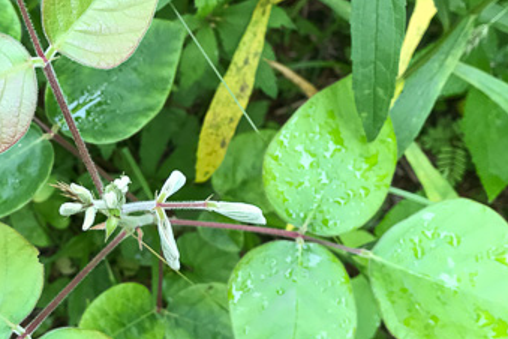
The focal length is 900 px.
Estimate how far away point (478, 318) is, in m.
0.279
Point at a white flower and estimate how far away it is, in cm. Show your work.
Pixel: (239, 212)
Edges: (207, 204), (265, 219)
Span in pixels = sqrt((265 - 207)**2 + (219 - 204)**2) = 60 px
Physical span ~ 1.6 cm
Depth = focal length * physical span / span in pixels = 900 * 1.6 / 60 = 24.0 cm
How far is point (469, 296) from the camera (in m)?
0.281
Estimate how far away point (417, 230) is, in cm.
29.0
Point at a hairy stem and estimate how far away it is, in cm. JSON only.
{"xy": [51, 72], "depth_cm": 24.5}
